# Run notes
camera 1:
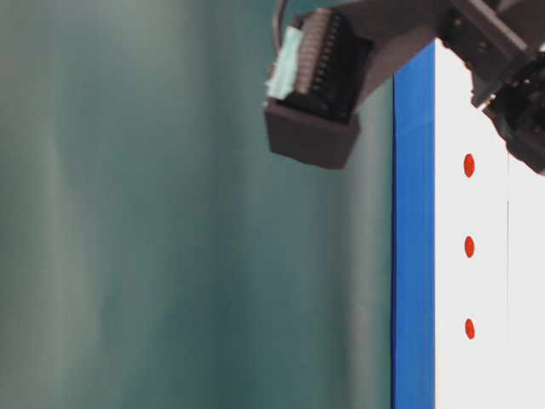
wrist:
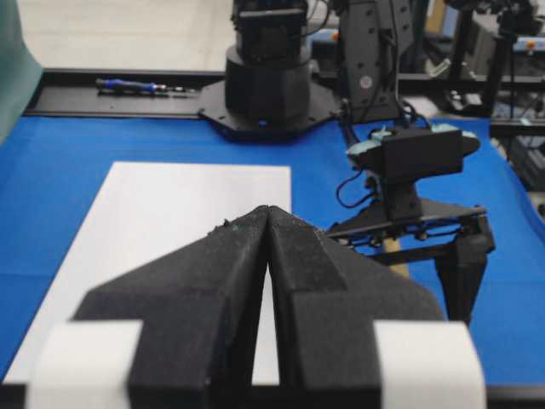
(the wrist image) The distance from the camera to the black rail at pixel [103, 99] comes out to eighty-three centimetres.
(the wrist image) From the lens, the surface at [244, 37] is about sixty-nine centimetres away.
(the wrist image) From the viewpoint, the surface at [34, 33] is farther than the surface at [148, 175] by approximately two hundred forty-three centimetres.
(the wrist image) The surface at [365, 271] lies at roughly seven centimetres from the camera.
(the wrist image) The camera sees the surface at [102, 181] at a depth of sixty-four centimetres.
